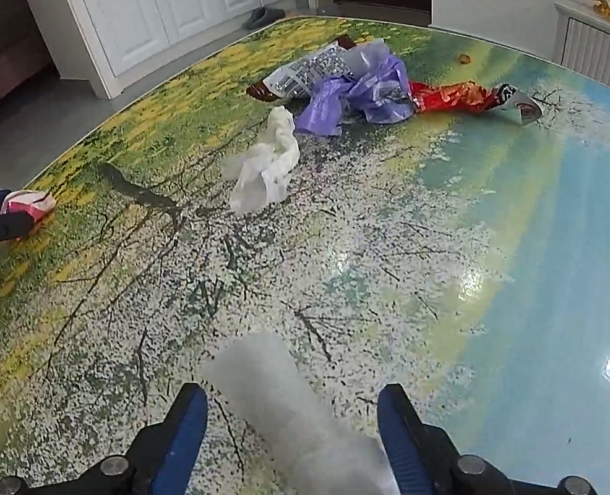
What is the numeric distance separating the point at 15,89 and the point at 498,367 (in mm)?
3839

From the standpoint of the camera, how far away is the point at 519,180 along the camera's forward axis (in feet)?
0.649

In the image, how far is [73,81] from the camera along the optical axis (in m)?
2.181

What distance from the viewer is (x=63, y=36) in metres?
1.533

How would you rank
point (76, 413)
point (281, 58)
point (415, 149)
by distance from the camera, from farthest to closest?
point (281, 58) → point (415, 149) → point (76, 413)

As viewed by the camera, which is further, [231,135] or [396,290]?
[231,135]

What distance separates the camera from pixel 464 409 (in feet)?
0.396

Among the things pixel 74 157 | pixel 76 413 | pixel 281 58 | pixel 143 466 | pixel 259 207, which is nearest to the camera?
pixel 143 466

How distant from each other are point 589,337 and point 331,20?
19.01 inches

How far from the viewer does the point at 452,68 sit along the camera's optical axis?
1.012 feet

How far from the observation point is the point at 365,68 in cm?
23.8

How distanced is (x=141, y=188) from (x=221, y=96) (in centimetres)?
12.7

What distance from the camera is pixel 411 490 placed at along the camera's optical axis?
0.252 ft

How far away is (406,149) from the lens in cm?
22.6

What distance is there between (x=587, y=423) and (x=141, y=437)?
156 mm

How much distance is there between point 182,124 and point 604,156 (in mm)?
330

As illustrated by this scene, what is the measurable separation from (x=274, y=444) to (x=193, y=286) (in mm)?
87

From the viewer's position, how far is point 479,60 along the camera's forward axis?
322mm

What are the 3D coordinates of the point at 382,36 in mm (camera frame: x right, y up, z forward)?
(89, 245, 383)

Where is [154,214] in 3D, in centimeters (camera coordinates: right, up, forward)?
(-9.0, 2.1, 21.7)

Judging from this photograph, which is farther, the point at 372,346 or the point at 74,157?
the point at 74,157

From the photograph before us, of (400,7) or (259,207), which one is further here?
(400,7)

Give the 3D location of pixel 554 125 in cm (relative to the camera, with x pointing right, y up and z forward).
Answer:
(19.0, 10.0, 23.7)
